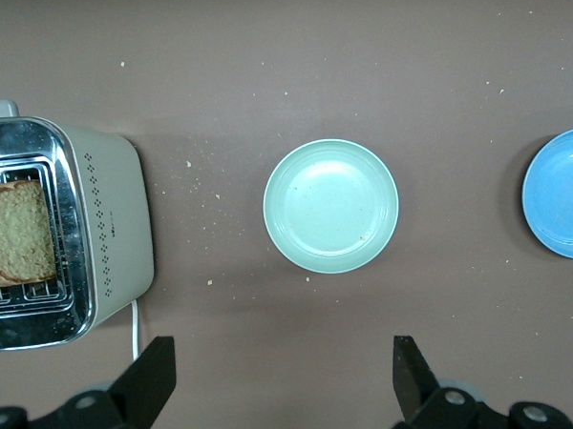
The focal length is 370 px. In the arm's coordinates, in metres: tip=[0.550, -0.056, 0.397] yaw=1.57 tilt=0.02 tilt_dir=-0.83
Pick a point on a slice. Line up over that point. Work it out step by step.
Slice: at (26, 242)
Going straight down, the gripper lands at: (305, 219)
Offset right in the picture ≈ -0.283 m
Offset up in the picture ≈ 0.007 m (measured parallel to the ground, though from here the point appears below the landing spot)
Picture right, in the arm's axes = (cos(yaw), sin(yaw)) = (cos(1.57), sin(1.57)) = (0.001, 1.000)
Picture up, in the arm's axes = (-sin(yaw), cos(yaw)) = (-1.000, 0.001)
Move = offset right × picture right + offset up × picture up = -0.283 × (0.001, 1.000) + 0.007 × (-1.000, 0.001) = (-0.007, -0.283) m
Goal = tip + move = (0.550, -0.056) + (-0.007, -0.283) = (0.543, -0.339) m
Distance to move = √((-0.007)² + (-0.283)²) = 0.283 m
Lined up to begin with (within 0.02 m)? 0.283 ≥ 0.02, so no
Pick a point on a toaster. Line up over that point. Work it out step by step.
Toaster: at (88, 172)
Going straight down, the gripper lands at: (305, 219)
Offset right in the picture ≈ -0.237 m
Offset up in the picture ≈ 0.078 m
Picture right, in the arm's axes = (cos(yaw), sin(yaw)) = (cos(1.57), sin(1.57)) = (0.001, 1.000)
Picture up, in the arm's axes = (-sin(yaw), cos(yaw)) = (-1.000, 0.001)
Move = offset right × picture right + offset up × picture up = -0.237 × (0.001, 1.000) + 0.078 × (-1.000, 0.001) = (-0.078, -0.237) m
Goal = tip + move = (0.550, -0.056) + (-0.078, -0.237) = (0.472, -0.293) m
Distance to move = √((-0.078)² + (-0.237)²) = 0.250 m
Lined up to begin with (within 0.02 m)? 0.250 ≥ 0.02, so no
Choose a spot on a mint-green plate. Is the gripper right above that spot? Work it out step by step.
Mint-green plate: at (329, 197)
Going straight down, the gripper lands at: (305, 219)
Offset right in the picture ≈ 0.037 m
Offset up in the picture ≈ 0.032 m
Picture right, in the arm's axes = (cos(yaw), sin(yaw)) = (cos(1.57), sin(1.57)) = (0.001, 1.000)
Picture up, in the arm's axes = (-sin(yaw), cos(yaw)) = (-1.000, 0.001)
Move = offset right × picture right + offset up × picture up = 0.037 × (0.001, 1.000) + 0.032 × (-1.000, 0.001) = (-0.032, 0.037) m
Goal = tip + move = (0.550, -0.056) + (-0.032, 0.037) = (0.518, -0.019) m
Distance to move = √((-0.032)² + 0.037²) = 0.049 m
Lined up (within 0.02 m)? 0.049 ≥ 0.02, so no
